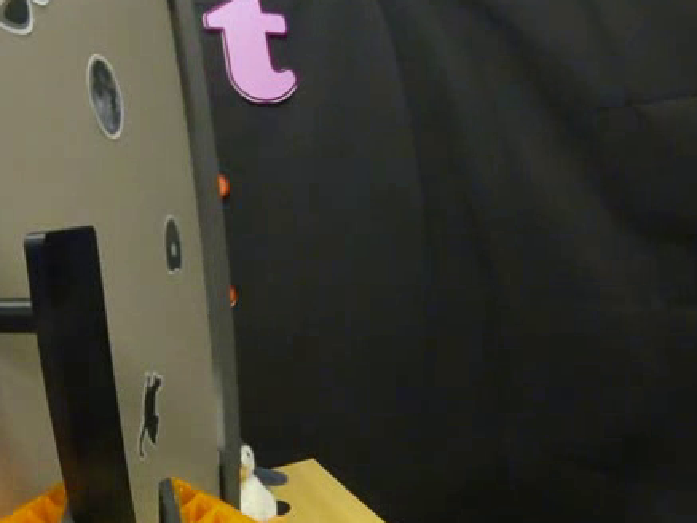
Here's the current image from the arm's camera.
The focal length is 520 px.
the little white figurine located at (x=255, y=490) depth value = 0.653 m
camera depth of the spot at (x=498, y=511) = 0.943 m
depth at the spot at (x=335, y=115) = 0.931 m
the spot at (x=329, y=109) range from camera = 0.925 m
